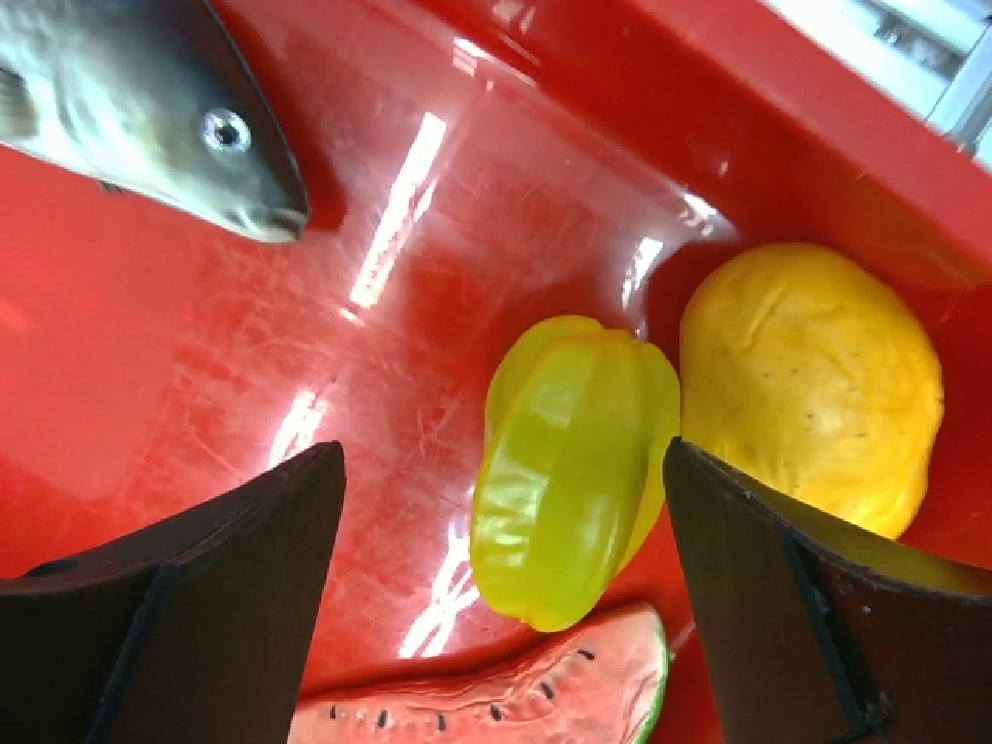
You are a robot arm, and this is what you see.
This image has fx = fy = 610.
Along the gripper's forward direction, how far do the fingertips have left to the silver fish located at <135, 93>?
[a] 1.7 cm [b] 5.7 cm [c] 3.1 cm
b

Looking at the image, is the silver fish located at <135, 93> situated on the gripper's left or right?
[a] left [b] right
a

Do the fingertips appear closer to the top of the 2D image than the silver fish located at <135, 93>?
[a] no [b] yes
a

